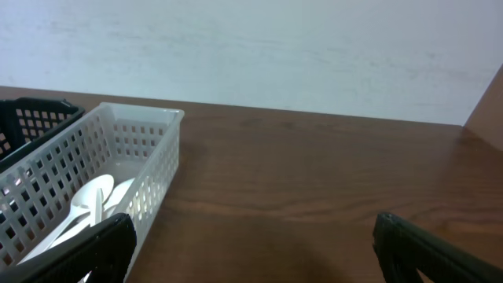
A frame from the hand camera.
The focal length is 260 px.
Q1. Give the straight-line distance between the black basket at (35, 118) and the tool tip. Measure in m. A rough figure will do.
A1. ~0.41 meters.

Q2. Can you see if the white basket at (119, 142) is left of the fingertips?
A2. Yes.

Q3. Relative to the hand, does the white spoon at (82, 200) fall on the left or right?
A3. Left.

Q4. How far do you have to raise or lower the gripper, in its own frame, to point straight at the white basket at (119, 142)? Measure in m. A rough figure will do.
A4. Down by 0.09 meters.

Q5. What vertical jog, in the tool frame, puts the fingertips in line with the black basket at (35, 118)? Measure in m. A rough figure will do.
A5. Down by 0.05 meters.

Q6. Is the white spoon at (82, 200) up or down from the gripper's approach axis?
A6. Down.

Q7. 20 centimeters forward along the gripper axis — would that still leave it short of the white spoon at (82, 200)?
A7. No.

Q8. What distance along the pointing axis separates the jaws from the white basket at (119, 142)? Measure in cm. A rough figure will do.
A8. ~27 centimeters.

